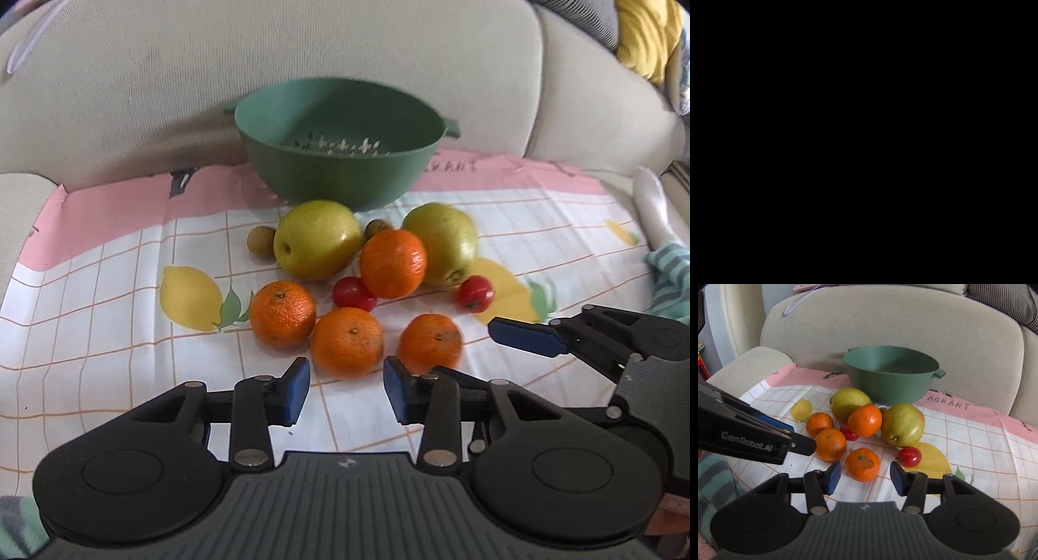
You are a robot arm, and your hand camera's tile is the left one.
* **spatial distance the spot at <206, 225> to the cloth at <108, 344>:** 133 millimeters.
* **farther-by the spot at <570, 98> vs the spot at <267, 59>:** 125 millimeters.
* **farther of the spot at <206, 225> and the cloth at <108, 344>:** The spot at <206, 225>.
